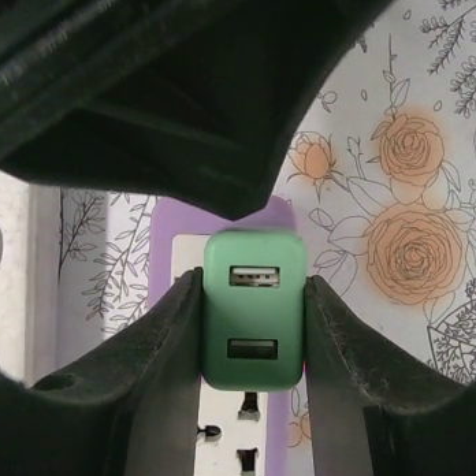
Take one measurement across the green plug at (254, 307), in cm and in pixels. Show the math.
Real span ≈ 3.9 cm
Edge pixels: (254, 230), (254, 390)
Span in pixels = 390 - 230 = 160 px
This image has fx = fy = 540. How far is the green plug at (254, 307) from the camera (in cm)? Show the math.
Distance = focal length * real span / span in pixels = 540 * 3.9 / 160 = 13.2 cm
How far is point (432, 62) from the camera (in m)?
0.212
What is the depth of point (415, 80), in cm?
21.2
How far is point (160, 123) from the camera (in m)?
0.100
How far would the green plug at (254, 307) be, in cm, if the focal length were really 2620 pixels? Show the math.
Distance = focal length * real span / span in pixels = 2620 * 3.9 / 160 = 63.9 cm
